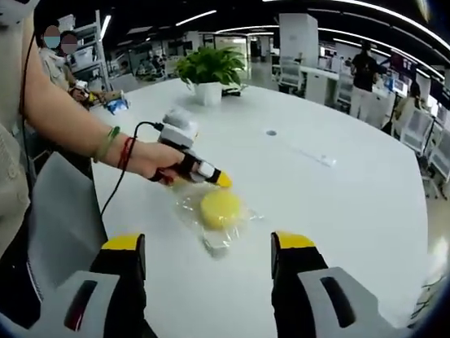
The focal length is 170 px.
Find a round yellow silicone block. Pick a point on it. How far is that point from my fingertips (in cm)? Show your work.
Where the fingertips would meet: pixel (222, 230), depth ~ 12.8 cm
Round yellow silicone block: pixel (220, 205), depth ~ 31.4 cm
Ahead = object depth - fingertip depth = 31.4 - 12.8 = 18.6 cm
Right of the fingertips ~ 1.2 cm
Down from the fingertips ~ 3.0 cm
Distance = sqrt(ahead**2 + right**2 + down**2) = sqrt(18.6**2 + 1.2**2 + 3.0**2) = 18.9 cm
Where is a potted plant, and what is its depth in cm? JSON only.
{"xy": [209, 68], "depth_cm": 76.2}
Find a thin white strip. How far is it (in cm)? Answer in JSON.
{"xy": [212, 11], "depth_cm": 380.9}
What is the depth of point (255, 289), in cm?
20.8
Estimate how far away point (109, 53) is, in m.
4.285
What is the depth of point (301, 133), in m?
0.581
